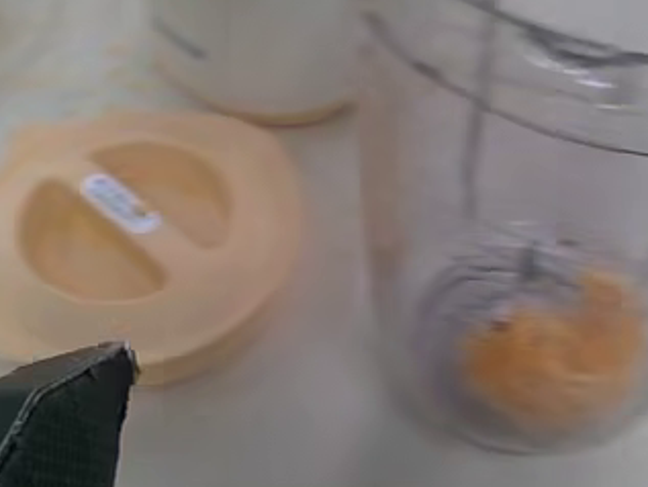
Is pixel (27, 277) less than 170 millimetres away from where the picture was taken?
no
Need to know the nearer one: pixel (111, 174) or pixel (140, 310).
pixel (140, 310)
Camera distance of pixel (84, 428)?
around 84 millimetres
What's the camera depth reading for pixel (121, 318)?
around 280 millimetres
